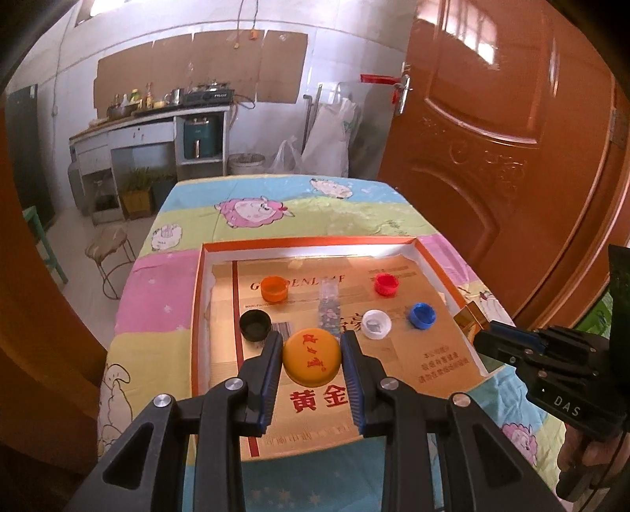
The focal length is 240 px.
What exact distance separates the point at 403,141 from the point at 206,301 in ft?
3.10

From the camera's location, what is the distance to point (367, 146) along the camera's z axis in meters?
1.41

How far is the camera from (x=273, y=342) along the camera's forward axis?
0.11 metres

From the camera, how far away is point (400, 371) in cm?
21.1

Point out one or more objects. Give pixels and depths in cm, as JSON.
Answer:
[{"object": "shallow orange-rimmed cardboard tray", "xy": [199, 315], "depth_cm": 20.8}]

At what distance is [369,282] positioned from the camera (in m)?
0.29

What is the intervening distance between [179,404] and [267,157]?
2.02m

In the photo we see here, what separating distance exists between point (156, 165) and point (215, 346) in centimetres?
186.6

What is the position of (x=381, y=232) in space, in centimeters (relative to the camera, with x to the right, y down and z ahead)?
(11.9, -7.4, 40.4)

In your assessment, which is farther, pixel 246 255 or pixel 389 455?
pixel 246 255

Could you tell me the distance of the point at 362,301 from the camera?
0.27 m

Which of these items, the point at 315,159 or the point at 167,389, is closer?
the point at 167,389

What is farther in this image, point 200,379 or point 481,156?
point 481,156

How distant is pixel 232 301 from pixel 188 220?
19.8 centimetres

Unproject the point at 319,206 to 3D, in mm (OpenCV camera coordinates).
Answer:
(13, -126, 434)

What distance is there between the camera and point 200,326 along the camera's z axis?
8.09 inches

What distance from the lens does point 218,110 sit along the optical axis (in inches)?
43.20

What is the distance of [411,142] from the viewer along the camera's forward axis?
2.563ft
